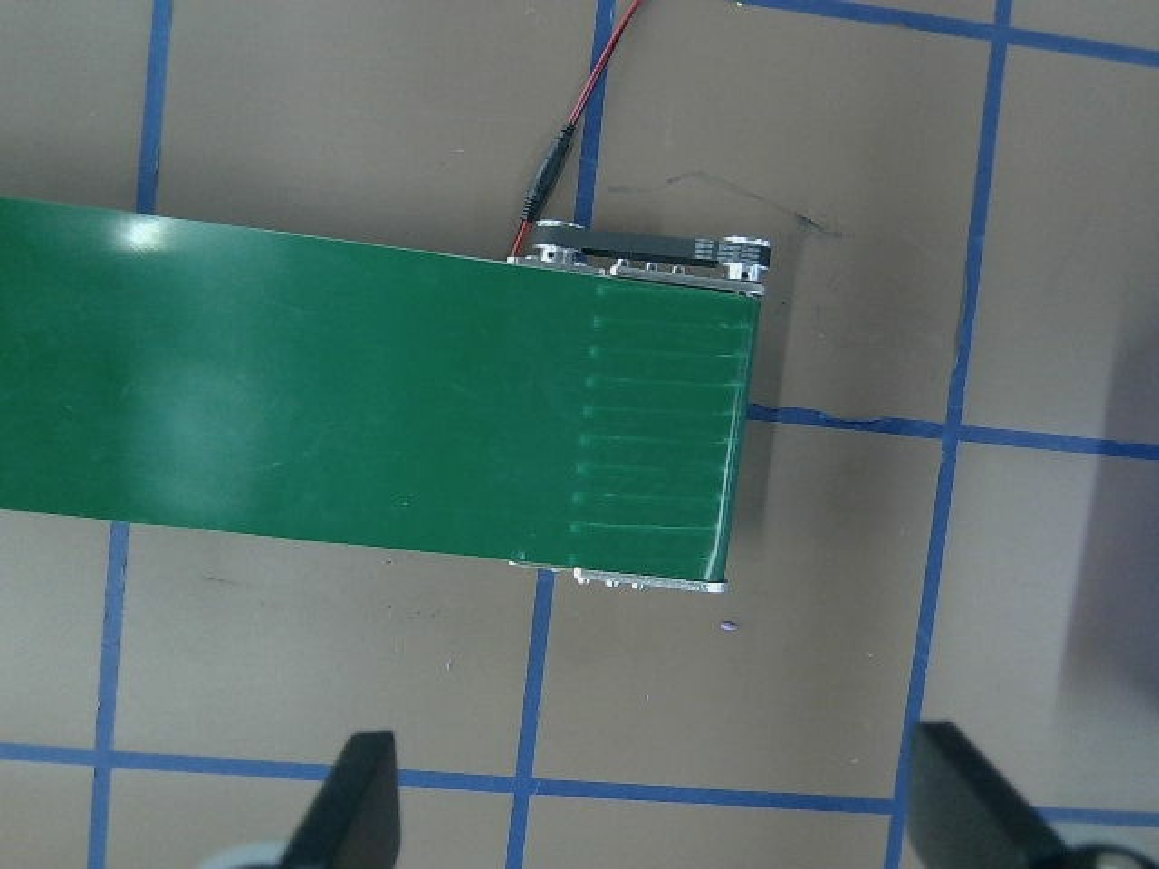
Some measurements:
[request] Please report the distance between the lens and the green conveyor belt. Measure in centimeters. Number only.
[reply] 40.6
